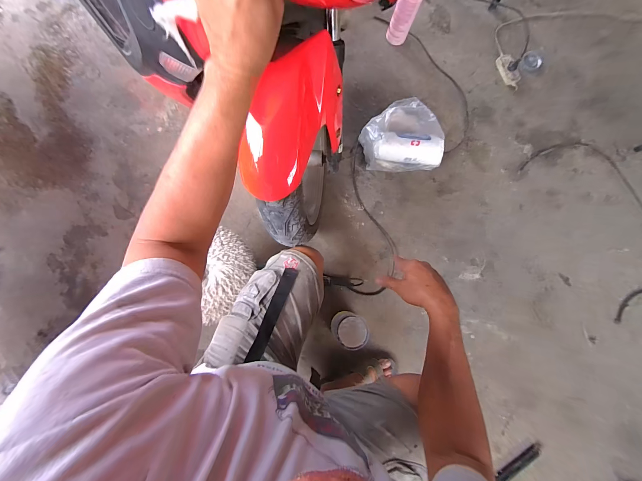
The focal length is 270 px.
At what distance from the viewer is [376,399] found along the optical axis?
48.4 cm

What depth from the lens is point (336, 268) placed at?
3.058ft

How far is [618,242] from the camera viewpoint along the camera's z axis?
100.5cm

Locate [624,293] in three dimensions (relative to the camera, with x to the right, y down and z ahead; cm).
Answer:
(110.6, 19.4, 98.8)

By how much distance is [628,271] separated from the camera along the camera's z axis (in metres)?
1.001

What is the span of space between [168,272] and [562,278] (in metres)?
1.253

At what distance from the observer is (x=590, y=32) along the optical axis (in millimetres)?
1135

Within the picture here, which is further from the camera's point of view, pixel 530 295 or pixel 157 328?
pixel 530 295

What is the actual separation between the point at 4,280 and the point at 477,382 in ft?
5.105

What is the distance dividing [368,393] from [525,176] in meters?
1.019

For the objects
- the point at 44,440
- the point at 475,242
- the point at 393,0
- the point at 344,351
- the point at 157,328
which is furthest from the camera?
the point at 475,242

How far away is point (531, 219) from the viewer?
1.017 meters

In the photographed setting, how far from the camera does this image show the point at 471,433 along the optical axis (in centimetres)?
39.0

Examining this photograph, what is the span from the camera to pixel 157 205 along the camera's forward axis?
0.318 metres

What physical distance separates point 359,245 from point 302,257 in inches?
12.01

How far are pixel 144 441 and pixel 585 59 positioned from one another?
174.5cm

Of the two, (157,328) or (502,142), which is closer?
(157,328)

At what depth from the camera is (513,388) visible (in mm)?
916

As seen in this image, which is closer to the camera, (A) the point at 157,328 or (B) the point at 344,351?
(A) the point at 157,328

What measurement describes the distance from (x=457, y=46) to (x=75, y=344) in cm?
141.5

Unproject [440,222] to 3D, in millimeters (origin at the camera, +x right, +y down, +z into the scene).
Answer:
(423, -65, 961)

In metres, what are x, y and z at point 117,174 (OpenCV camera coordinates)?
(-0.703, -0.227, 0.934)

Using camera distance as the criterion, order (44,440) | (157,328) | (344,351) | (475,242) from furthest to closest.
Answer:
(475,242) → (344,351) → (157,328) → (44,440)
